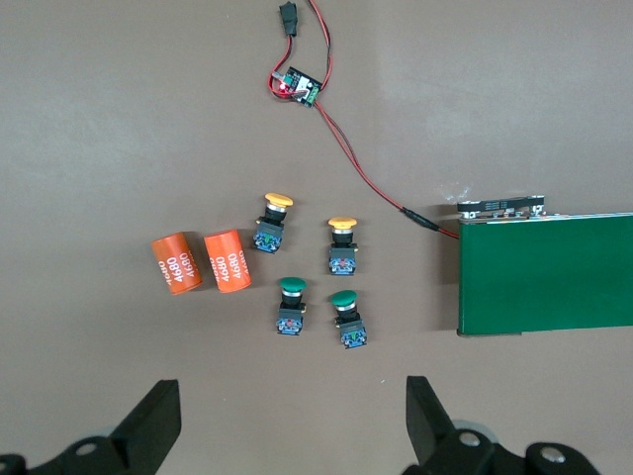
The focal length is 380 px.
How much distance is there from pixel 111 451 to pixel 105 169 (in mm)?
526

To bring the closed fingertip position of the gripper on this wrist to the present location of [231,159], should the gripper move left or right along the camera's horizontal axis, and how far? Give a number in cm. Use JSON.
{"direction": "left", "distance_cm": 11.2}

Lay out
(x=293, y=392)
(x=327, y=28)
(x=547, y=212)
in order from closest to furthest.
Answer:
1. (x=327, y=28)
2. (x=547, y=212)
3. (x=293, y=392)

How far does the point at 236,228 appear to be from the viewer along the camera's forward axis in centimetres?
55.4

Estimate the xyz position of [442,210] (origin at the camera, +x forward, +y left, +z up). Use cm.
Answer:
(54.4, -17.4, 4.5)

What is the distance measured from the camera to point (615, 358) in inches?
22.91

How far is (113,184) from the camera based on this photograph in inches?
21.34

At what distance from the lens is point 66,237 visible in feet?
1.825

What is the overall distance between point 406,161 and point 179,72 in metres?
0.332

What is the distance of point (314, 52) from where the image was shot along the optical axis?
1.662ft

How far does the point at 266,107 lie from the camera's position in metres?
0.521

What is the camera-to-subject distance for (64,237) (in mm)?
556

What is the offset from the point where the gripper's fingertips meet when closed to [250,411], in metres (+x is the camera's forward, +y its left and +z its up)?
(0.440, 0.099, -0.206)

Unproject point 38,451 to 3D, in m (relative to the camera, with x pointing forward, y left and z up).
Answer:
(0.619, 0.457, -0.341)

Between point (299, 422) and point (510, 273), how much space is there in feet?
1.278

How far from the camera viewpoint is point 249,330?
0.582 meters

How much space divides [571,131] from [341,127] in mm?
315

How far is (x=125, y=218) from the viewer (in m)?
0.551

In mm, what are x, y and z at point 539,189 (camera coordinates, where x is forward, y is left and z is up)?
(536, -310, 74)

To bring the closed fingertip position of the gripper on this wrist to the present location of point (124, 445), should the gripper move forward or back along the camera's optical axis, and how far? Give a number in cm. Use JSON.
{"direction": "back", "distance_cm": 5.3}

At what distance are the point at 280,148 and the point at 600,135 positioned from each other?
44.1cm

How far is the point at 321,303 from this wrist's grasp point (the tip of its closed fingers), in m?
0.410

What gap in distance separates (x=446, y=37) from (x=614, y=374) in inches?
22.12

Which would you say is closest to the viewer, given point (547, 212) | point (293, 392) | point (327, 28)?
point (327, 28)

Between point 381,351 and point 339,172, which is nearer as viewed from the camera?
point 339,172

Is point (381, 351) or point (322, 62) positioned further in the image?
point (381, 351)

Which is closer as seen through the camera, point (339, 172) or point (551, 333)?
point (339, 172)
